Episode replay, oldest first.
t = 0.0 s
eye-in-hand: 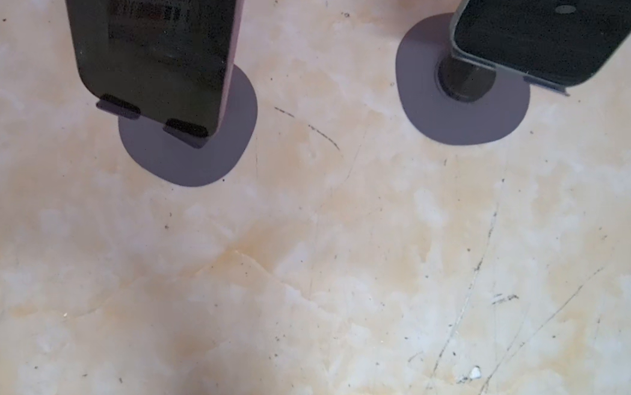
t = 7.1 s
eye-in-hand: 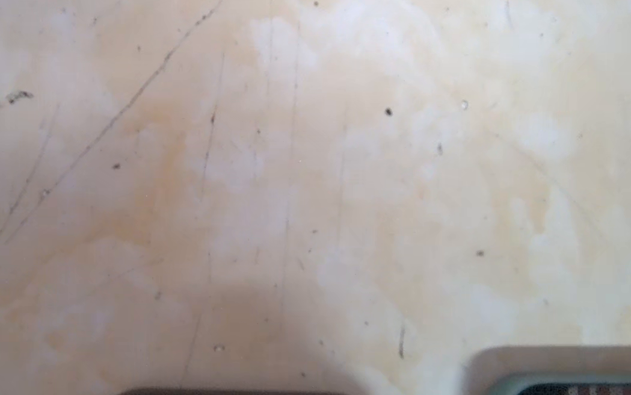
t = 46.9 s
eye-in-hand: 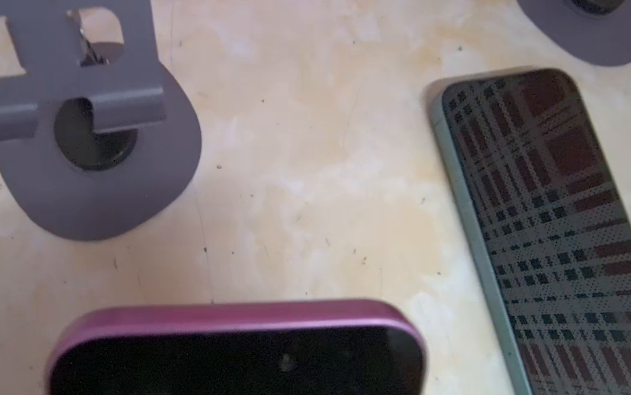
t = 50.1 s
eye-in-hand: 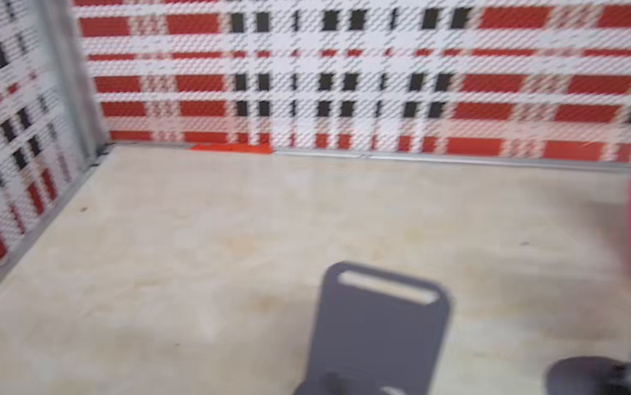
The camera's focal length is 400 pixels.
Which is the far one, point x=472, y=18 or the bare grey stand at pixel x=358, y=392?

Point x=472, y=18

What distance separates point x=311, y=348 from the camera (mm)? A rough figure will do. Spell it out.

Two hundred three millimetres

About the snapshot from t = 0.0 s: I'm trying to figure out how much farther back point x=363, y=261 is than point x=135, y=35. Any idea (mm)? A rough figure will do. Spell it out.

Ninety-one millimetres

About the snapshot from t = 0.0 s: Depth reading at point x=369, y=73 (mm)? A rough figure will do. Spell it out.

Two hundred seventy-eight millimetres

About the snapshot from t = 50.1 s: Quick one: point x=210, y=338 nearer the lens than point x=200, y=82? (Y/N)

Y

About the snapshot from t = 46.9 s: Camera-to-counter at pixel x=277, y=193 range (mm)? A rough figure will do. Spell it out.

One hundred seventy-eight millimetres

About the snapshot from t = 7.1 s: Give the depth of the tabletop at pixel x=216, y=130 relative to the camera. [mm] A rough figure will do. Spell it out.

One hundred eleven millimetres

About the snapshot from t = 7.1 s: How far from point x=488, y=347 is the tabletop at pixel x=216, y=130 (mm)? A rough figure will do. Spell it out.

Ninety-four millimetres

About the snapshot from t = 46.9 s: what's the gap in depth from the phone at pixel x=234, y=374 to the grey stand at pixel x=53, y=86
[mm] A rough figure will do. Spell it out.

Thirty-four millimetres

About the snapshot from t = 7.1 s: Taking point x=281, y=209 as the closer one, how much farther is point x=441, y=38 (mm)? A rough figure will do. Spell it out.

Twenty-four millimetres

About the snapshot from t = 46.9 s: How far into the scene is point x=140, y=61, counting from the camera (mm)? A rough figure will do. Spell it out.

One hundred twelve millimetres

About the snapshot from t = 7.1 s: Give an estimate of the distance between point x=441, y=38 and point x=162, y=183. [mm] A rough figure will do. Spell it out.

Ninety-two millimetres

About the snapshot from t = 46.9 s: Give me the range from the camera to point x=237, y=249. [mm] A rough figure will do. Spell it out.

One hundred sixty-five millimetres

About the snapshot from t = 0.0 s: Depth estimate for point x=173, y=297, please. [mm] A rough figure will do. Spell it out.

Two hundred twenty-seven millimetres

